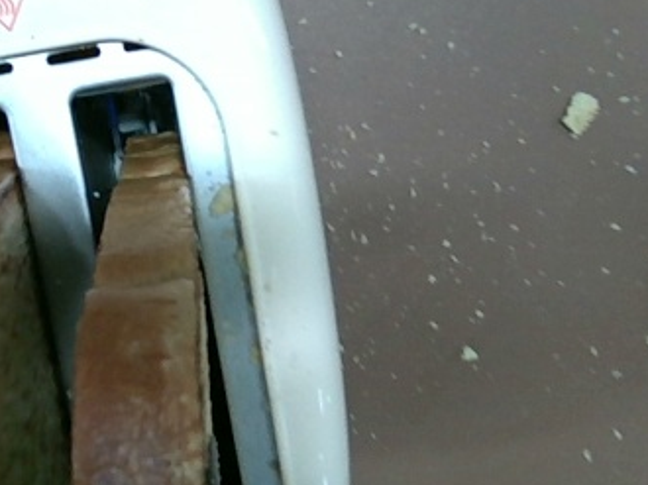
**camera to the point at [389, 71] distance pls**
13.7in.

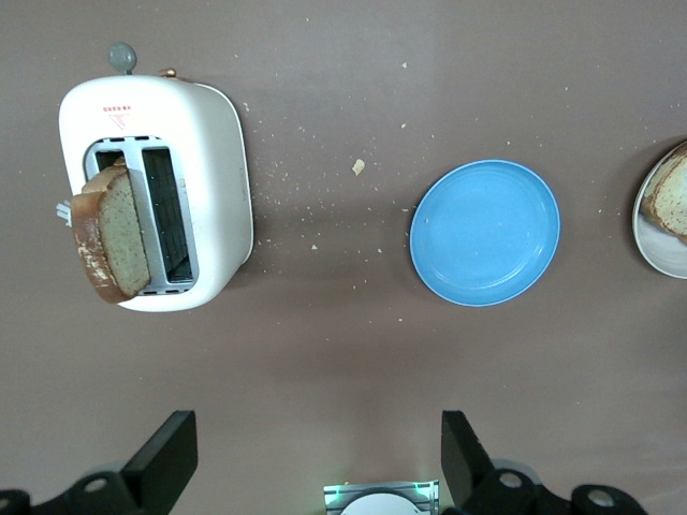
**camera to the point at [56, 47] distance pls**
19.0in.

